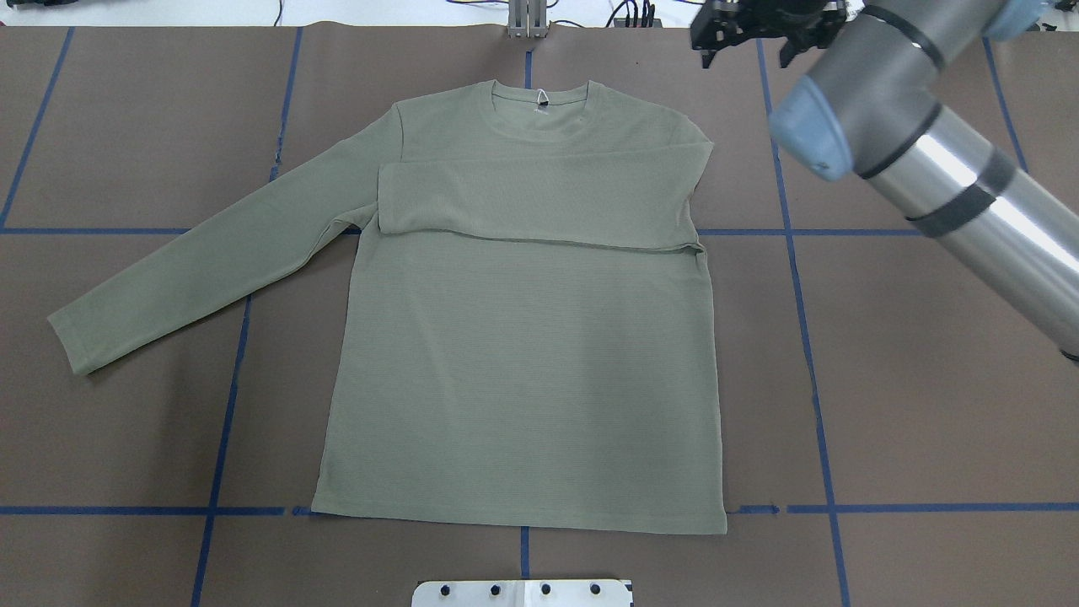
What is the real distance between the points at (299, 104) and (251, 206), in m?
0.199
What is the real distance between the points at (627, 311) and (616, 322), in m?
0.023
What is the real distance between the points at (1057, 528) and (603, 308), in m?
0.649
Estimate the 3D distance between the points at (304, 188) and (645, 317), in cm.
56.2
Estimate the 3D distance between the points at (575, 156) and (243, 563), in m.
0.733
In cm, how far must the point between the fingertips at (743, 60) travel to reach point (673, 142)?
26.1
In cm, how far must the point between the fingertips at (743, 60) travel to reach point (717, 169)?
26.8
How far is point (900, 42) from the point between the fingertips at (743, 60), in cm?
29.1
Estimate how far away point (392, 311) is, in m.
0.852
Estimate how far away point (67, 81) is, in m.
0.985
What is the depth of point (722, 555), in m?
0.741
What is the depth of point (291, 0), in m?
1.201
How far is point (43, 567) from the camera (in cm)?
72.6
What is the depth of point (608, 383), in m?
0.818
